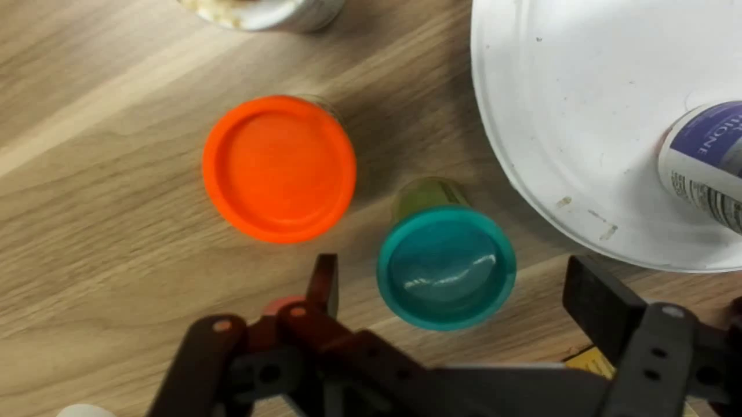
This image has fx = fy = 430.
object width the green-lidded tub seen at column 447, row 267: 50 mm
the orange-lidded tub seen at column 279, row 169 width estimate: 51 mm
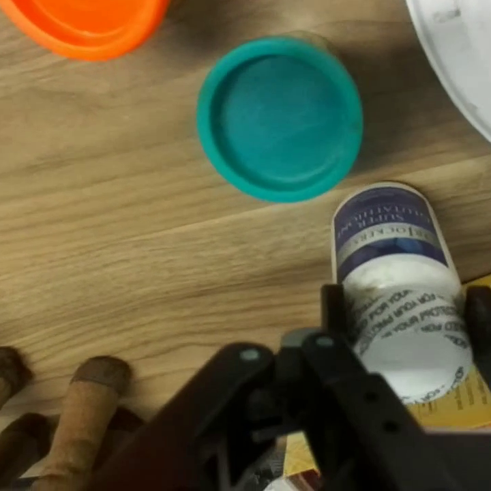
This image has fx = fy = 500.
object width the teal-lidded tub seen at column 280, row 118: 50 mm
